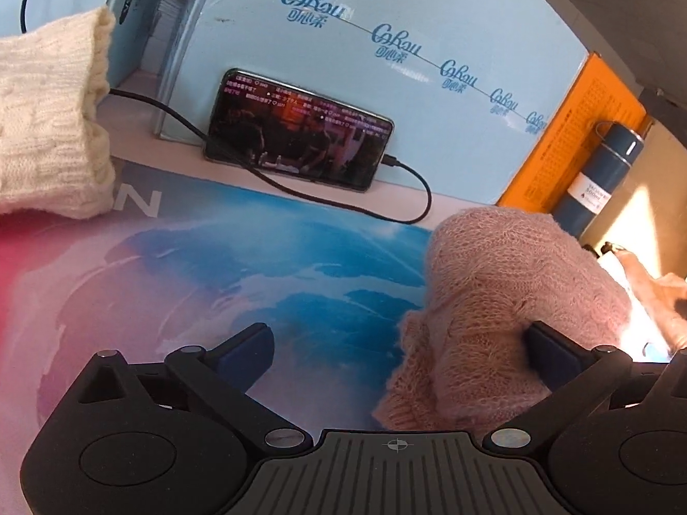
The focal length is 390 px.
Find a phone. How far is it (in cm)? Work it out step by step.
Position in the image: (284, 129)
Opposite edges: (285, 174), (311, 92)
Size in the image = √((311 - 285)² + (174 - 92)²) = 86 px
Actual size ≈ 7.0 cm
Distance from the camera = focal length · actual size / size in the image = 390 · 7.0 / 86 = 31.7 cm
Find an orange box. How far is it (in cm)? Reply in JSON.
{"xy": [599, 96], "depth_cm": 50.9}
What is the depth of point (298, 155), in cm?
30.7
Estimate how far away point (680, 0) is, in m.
2.130
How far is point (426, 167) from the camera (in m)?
0.427
